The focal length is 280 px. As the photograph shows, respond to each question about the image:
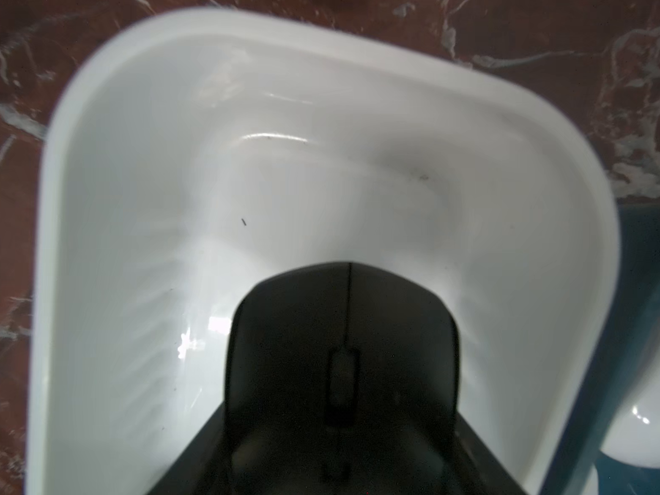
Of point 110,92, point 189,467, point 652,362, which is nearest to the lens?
point 189,467

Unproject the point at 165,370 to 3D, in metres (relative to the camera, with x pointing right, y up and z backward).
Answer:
(-0.087, -0.061, -0.153)

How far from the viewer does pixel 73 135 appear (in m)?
0.087

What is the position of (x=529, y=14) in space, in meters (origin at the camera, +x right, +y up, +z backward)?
(0.091, 0.099, -0.127)

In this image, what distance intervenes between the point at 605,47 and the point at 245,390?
198 millimetres

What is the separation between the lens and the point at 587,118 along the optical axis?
13.3 cm

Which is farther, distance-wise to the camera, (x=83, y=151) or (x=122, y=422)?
(x=122, y=422)

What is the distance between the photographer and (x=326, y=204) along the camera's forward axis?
13.9cm

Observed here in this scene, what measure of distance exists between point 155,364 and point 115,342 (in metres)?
0.033

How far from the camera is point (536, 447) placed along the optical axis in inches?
3.58

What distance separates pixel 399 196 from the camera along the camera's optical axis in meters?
0.137

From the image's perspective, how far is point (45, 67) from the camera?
0.135 meters

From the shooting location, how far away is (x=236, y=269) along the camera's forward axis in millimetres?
146

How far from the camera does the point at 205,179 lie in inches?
5.30

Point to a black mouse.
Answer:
[342,387]

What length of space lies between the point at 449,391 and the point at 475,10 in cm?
15.0

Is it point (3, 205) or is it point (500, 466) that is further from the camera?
point (3, 205)

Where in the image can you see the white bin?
(118,190)

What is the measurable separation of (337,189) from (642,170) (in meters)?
0.150
